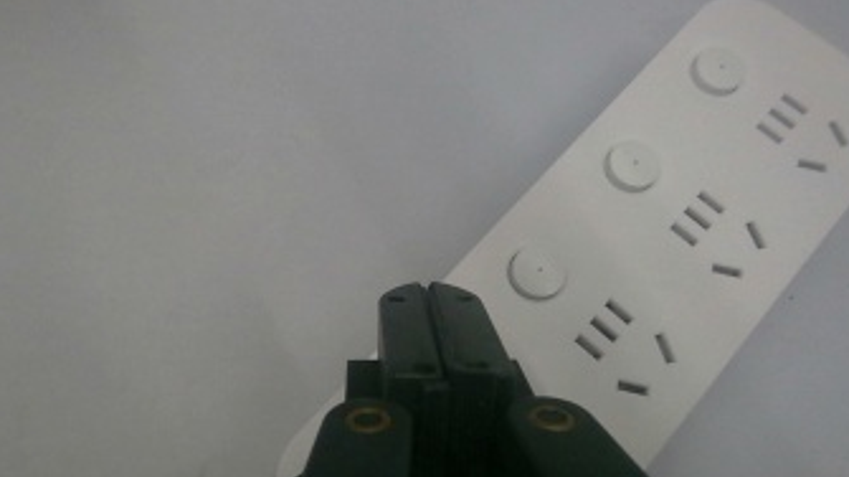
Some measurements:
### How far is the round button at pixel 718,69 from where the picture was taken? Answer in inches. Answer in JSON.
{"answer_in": 6}

